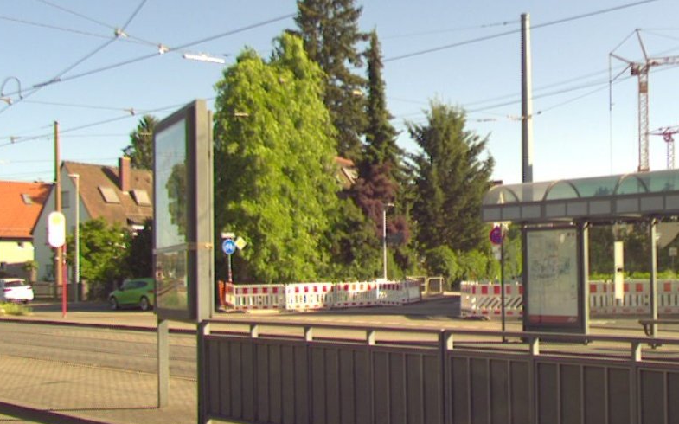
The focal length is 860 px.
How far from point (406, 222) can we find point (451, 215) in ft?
28.1

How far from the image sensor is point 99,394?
1043cm

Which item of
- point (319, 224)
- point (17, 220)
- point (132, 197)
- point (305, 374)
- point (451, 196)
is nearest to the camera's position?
point (305, 374)

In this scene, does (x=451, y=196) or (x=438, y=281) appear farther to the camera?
(x=451, y=196)

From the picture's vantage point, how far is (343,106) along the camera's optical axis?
7824 cm

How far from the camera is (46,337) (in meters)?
22.7

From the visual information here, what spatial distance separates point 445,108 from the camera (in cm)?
5949

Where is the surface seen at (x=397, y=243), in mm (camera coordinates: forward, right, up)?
(41818, 2893, -1479)

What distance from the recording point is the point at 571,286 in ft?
51.4

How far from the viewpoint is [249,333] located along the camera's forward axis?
7217 millimetres

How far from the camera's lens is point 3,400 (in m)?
10.3

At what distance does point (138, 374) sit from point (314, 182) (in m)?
29.7

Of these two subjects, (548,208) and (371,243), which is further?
(371,243)

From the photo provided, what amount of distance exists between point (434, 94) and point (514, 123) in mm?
29453

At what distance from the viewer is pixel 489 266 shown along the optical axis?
62.4 metres

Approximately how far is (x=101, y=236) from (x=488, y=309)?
35192 mm

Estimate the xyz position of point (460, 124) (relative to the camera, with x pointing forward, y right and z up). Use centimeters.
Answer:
(5873, 836, 582)

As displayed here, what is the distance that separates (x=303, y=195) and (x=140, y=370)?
27.6 meters

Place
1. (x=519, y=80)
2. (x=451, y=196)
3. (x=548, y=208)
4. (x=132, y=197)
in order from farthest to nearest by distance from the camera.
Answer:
(x=132, y=197) > (x=451, y=196) > (x=519, y=80) > (x=548, y=208)

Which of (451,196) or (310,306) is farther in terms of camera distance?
(451,196)

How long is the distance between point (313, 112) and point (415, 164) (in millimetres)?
18153

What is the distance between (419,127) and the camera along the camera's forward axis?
191ft

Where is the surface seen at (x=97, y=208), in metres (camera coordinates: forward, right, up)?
(66.68, -17.80, 0.18)
